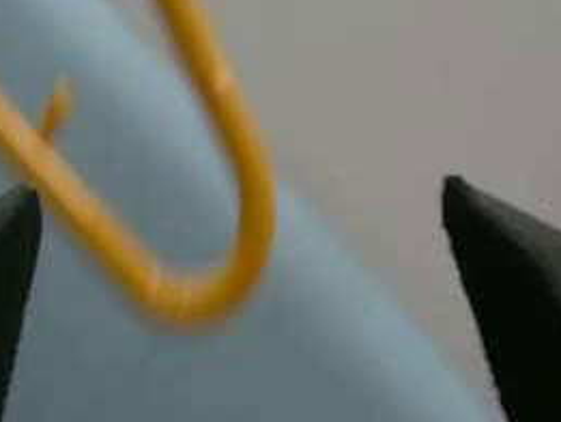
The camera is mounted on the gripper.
> How much distance separates the camera from point 259,61? Answer in a sentence.
I'd estimate 69.8 cm.
> How much distance separates the camera from point 540,181? Answer in a sentence.
I'd estimate 68.7 cm.
> How much distance separates the camera from point 293,403? Answer in a sentence.
I'd estimate 61.1 cm.
> How much distance separates the camera from point 280,20? Answer in a sentence.
I'd estimate 69.3 cm.
> How much distance separates the camera from point 437,11? Answer in a sentence.
I'd estimate 68.3 cm.
> How much distance separates the camera from point 523,115? Answer in a sentence.
I'd estimate 68.5 cm.
